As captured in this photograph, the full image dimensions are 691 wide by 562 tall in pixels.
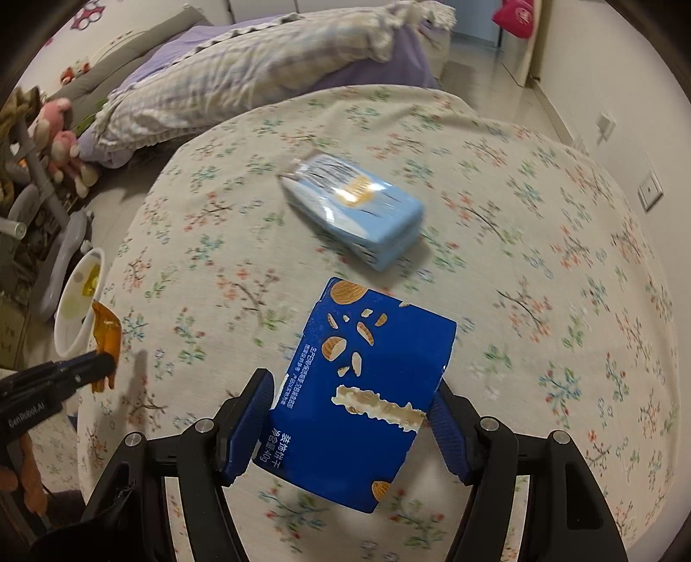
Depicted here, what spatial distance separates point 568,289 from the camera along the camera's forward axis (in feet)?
0.572

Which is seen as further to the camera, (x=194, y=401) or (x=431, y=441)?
(x=194, y=401)

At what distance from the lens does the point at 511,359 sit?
0.522ft

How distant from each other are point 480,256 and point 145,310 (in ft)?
0.991

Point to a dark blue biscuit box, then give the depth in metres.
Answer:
(367, 389), 0.093 metres

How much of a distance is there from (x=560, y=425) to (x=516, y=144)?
12.69 inches

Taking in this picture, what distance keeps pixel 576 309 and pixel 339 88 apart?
14.62 inches

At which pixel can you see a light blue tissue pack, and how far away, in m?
(359, 212), 0.170 m

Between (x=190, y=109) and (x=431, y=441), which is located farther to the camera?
(x=190, y=109)

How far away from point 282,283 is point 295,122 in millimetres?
232

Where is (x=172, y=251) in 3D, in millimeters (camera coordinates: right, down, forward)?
(-177, -53, 224)

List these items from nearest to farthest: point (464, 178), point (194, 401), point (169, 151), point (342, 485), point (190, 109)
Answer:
1. point (342, 485)
2. point (194, 401)
3. point (464, 178)
4. point (190, 109)
5. point (169, 151)

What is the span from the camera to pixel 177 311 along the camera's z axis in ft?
0.643

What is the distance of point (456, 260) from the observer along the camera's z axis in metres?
0.192

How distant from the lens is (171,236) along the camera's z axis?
23.2 cm

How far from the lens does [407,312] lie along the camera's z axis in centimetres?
10.2

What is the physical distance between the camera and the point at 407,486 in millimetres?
132

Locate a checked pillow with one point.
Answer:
(242, 74)

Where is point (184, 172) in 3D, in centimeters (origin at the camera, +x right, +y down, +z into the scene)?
(-22.1, -17.9, 28.0)

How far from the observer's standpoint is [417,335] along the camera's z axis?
0.099 m
